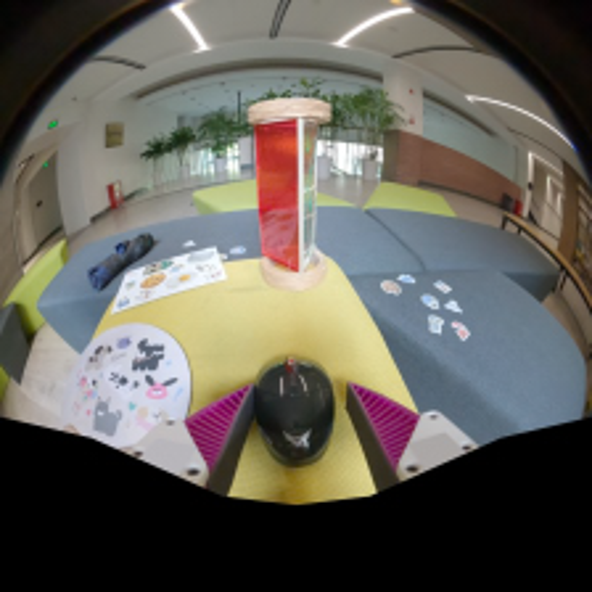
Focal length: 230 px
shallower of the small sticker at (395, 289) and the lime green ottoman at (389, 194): The small sticker.
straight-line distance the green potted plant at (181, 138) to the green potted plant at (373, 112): 457.6 centimeters.
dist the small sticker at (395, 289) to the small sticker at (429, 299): 7.1 centimeters.
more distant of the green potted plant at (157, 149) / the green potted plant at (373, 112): The green potted plant at (157, 149).
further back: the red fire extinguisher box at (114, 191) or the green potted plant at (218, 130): The green potted plant.
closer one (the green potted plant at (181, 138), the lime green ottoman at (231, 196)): The lime green ottoman.
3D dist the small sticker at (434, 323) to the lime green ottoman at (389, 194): 103.8 centimeters.
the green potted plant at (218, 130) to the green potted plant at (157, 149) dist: 169.5 centimeters.
